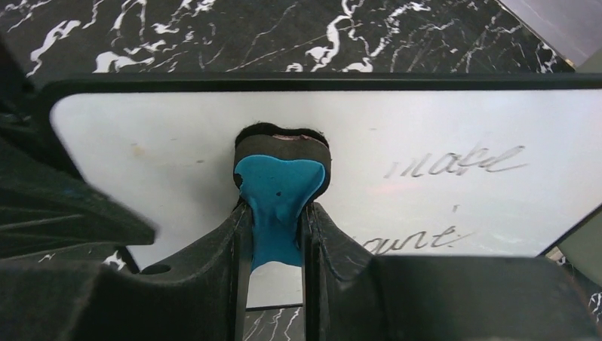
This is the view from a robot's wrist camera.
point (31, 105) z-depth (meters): 0.123
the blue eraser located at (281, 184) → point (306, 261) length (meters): 0.030
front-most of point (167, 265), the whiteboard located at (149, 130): point (167, 265)
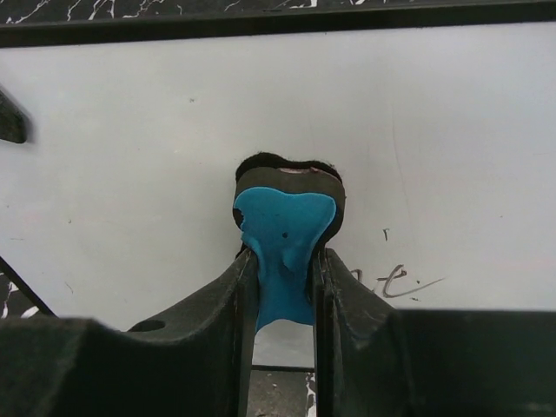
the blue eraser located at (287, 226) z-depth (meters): 0.123
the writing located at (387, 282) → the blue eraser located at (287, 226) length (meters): 0.068
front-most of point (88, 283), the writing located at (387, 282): writing located at (387, 282)
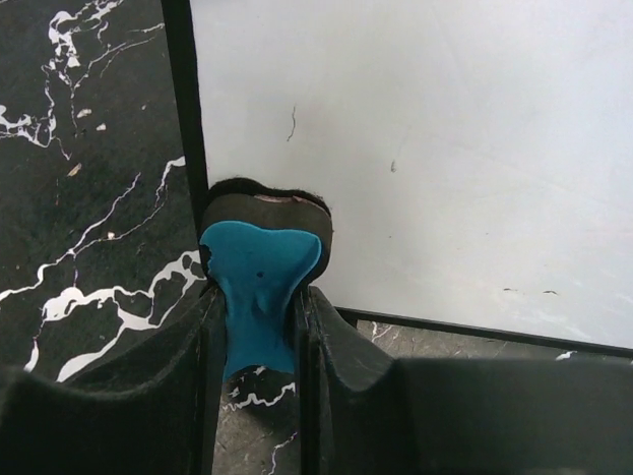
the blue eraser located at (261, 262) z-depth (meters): 0.124
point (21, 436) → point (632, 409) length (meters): 0.046
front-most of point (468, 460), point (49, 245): point (468, 460)
